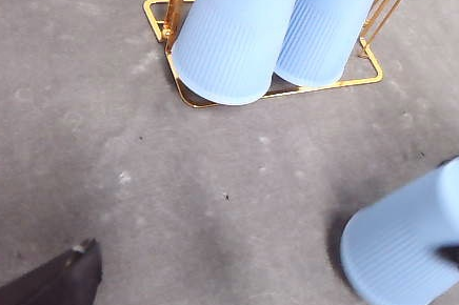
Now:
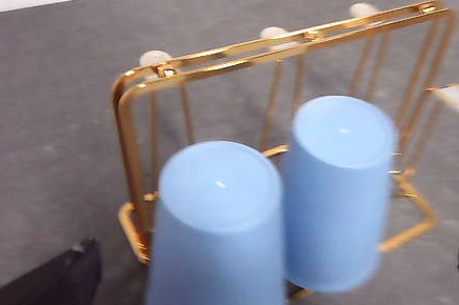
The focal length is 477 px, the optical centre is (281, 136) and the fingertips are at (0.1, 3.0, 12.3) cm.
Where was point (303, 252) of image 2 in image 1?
[294, 46]
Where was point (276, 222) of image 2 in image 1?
out of view
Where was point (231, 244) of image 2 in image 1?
out of view
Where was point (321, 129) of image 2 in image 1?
out of view
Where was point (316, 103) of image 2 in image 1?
out of view
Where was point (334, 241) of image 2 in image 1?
[319, 40]
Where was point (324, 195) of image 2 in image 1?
out of view
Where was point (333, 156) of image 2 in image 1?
out of view
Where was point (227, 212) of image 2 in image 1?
out of view
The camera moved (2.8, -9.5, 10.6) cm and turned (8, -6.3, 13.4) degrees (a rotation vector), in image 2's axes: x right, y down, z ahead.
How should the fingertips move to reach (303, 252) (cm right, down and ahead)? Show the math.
In image 1: (294, 46)
Lens distortion: small
Without the rotation = (294, 46) rotated by (-8, 6.3, -13.4) degrees = (332, 106)
Disparity in y = 106 - 252 = -146 px
Pixels from centre = 106 - 136 = -30 px
Depth = (focal length × move down - pixels from centre × move ahead) / disparity = (477 × (-9.5) - (-30) × 10.6) / (-146) = (-4531.5 - (-318)) / (-146) = -4213.5 / (-146) = 28.9 cm
Right of the camera = (x - centre x) × depth / focal length = (303 - 281) × 28.9 / 477 = 1.3 cm
Down from the camera = (y - centre y) × depth / focal length = (252 - 136) × 28.9 / 477 = 7.0 cm
From the fingertips = (right, down, depth) - fingertips = (1.3, 7.0, 28.9) - (0.1, 3.0, 12.3) = (1.2, 4.0, 16.6) cm
Would the fingertips close on that exact spot? no
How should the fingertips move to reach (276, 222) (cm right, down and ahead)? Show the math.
In image 1: out of view, so can't triangulate
Depth ≈ 23.0 cm
Right of the camera = (x - centre x) × depth / focal length = (276 - 281) × 23.0 / 477 = -0.2 cm
Down from the camera = (y - centre y) × depth / focal length = (222 - 136) × 23.0 / 477 = 4.1 cm
From the fingertips = (right, down, depth) - fingertips = (-0.2, 4.1, 23.0) - (0.1, 3.0, 12.3) = (-0.3, 1.1, 10.7) cm
Would the fingertips close on that exact spot? no
